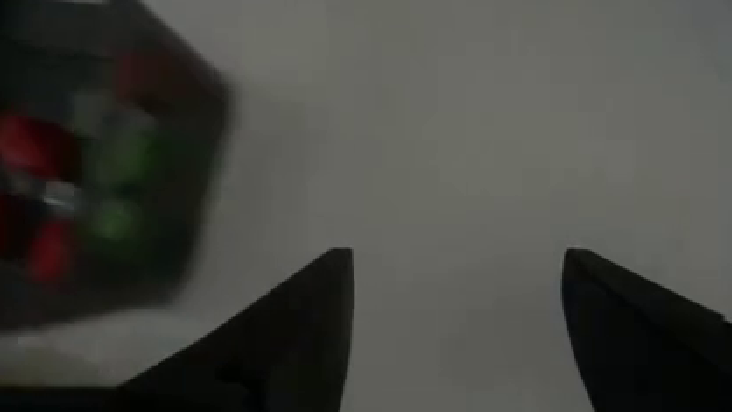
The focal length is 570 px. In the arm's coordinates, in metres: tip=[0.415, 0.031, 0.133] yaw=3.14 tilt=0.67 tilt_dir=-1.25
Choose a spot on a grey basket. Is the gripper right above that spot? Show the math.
Grey basket: pixel (42, 139)
Where the gripper would land: (522, 316)
Error right in the image: about -0.234 m
Error up in the image: about 0.091 m
Image right, in the arm's axes = (cos(yaw), sin(yaw)) = (cos(3.14), sin(3.14)) = (-1.000, 0.002)
Image up, in the arm's axes = (-sin(yaw), cos(yaw)) = (-0.002, -1.000)
Move = error right * image right + error up * image up = -0.234 * (-1.000, 0.002) + 0.091 * (-0.002, -1.000) = (0.234, -0.091) m
New position = tip + move = (0.415, 0.031) + (0.234, -0.091) = (0.649, -0.060) m
Distance to move = sqrt(0.234^2 + (-0.091)^2) = 0.251 m
Lined up (within 0.02 m)? 0.251 >= 0.02, so no
